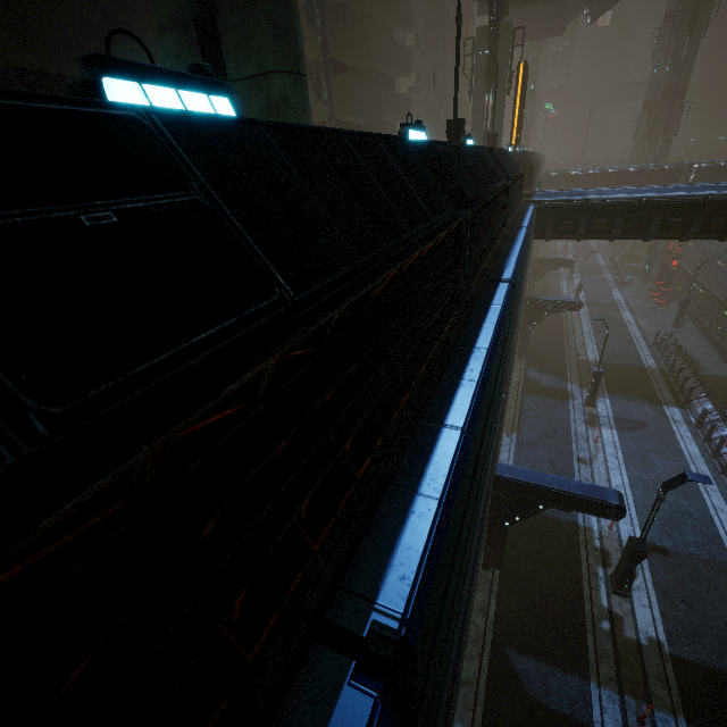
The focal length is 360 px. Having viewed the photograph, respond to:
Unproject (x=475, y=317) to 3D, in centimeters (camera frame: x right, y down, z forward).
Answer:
(153, -63, 498)

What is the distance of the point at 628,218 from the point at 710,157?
88.2 m

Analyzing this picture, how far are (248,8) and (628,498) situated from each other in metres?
20.6

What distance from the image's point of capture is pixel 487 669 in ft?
36.8

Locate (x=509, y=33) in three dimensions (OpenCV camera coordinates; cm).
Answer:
(906, -2048, 2256)

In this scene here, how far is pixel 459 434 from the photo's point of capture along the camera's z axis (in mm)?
2871

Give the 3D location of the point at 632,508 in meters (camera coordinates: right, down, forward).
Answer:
(11.71, 6.31, 15.84)

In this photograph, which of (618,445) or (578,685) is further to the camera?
(618,445)

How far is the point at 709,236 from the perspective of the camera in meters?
15.0

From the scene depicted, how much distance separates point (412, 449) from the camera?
109 inches

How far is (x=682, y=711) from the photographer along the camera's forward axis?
10062 mm

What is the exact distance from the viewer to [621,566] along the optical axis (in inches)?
487

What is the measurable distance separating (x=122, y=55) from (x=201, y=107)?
11100mm

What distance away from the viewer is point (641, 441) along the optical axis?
63.7ft

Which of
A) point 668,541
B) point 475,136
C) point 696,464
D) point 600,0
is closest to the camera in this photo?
point 668,541

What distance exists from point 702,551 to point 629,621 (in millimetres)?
4809

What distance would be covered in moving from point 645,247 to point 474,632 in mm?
60259

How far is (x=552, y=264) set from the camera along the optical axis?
3491 cm

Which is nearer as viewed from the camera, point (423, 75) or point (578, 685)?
point (578, 685)

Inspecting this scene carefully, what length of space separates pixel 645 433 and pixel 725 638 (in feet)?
34.7

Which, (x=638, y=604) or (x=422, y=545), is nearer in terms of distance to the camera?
(x=422, y=545)

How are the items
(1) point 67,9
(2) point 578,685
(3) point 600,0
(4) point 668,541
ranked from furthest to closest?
1. (3) point 600,0
2. (4) point 668,541
3. (2) point 578,685
4. (1) point 67,9

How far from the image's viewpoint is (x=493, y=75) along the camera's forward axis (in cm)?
2348
